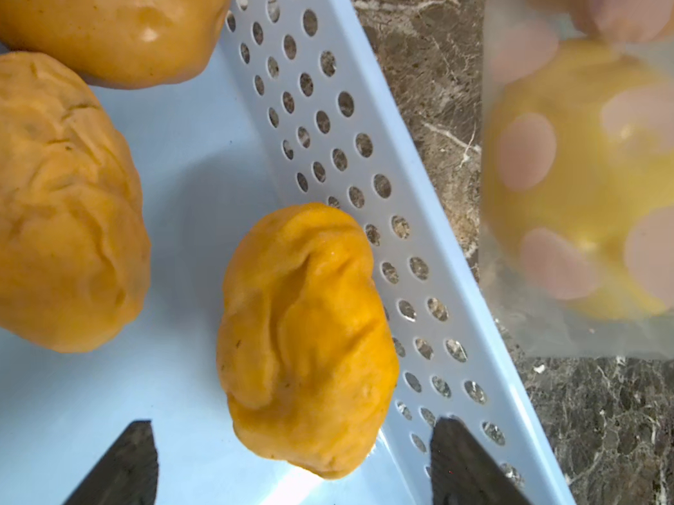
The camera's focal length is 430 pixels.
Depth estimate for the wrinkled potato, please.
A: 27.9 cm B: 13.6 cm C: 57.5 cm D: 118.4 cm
B
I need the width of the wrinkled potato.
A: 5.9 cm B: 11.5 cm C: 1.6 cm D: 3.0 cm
A
